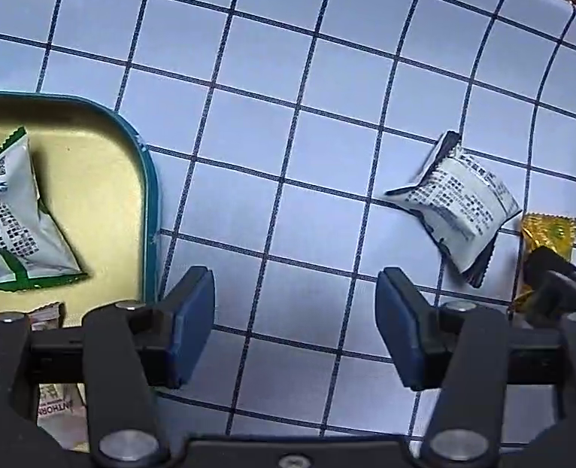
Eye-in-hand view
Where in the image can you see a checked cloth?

(215,34)

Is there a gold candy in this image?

Yes

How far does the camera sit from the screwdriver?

No screwdriver in view

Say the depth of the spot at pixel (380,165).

261 mm

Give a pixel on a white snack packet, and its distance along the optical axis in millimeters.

(456,203), 234 mm

